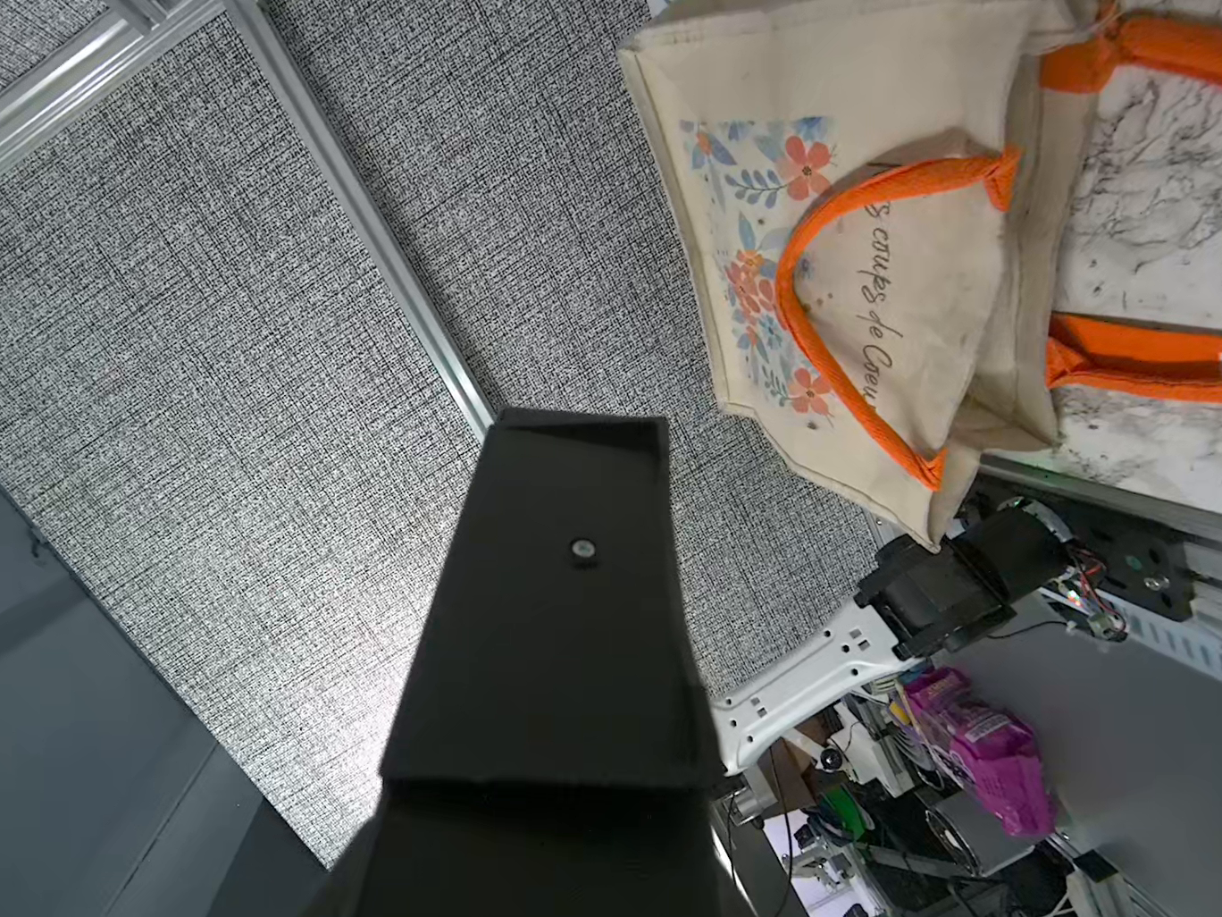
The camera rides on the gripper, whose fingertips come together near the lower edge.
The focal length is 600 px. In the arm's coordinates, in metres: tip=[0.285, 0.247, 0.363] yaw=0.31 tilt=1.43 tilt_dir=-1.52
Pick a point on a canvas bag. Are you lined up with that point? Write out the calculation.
Canvas bag: pixel (921, 307)
Where the gripper would land if it went straight down: right of the image
Offset right in the image ≈ 0.006 m (measured in the arm's xy plane; from this camera angle, the point appears left of the landing spot)
Offset up in the image ≈ -0.317 m
Image right, in the arm's axes = (cos(yaw), sin(yaw)) = (cos(0.31), sin(0.31)) = (0.952, 0.305)
Image up, in the arm's axes = (-sin(yaw), cos(yaw)) = (-0.305, 0.952)
Move = offset right × image right + offset up × image up = 0.006 × (0.952, 0.305) + (-0.317) × (-0.305, 0.952) = (0.102, -0.300) m
New position = tip + move = (0.285, 0.247) + (0.102, -0.300) = (0.387, -0.053) m
Distance to move = √(0.102² + (-0.300)²) = 0.317 m
Lined up (within 0.02 m)? 0.317 ≥ 0.02, so no
